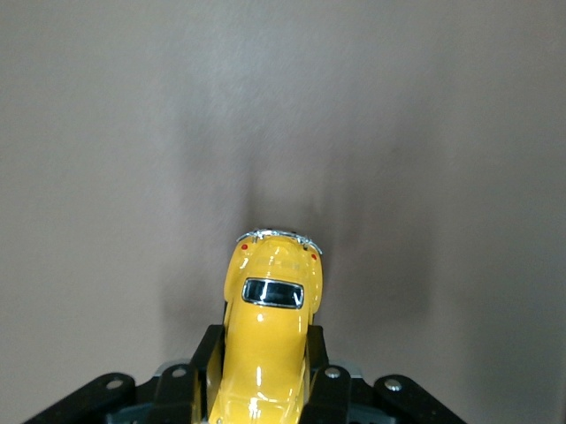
<question>Any idea how far the point at (113, 395) is from the point at (420, 98) (metres)?</question>
<answer>I'd say 0.174 m.</answer>
<question>At what distance from the camera does the point at (193, 325) appear (metres)?</question>
<answer>The camera is 0.178 m from the point at (193, 325).</answer>
<question>how far between the car @ (271, 336) and the point at (195, 98)
(Unit: metres)</question>
<answer>Straight line: 0.115 m.</answer>
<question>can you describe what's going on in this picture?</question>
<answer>a black gripper is holding a shiny yellow toy car at the bottom of the view. behind it is a plain grey surface with some soft shadows, and nothing else is around.</answer>
<question>How much more distant from the viewpoint is the point at (200, 260) than the car @ (271, 336) (metres)?</question>
<answer>My estimate is 0.031 m.</answer>
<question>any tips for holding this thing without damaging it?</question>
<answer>grip it gently by the sides so you don't scratch the shiny finish or bend the bumper.</answer>
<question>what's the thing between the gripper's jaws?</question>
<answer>a yellow toy car</answer>
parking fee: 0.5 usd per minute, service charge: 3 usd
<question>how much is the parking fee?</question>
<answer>0.5 usd per minute</answer>
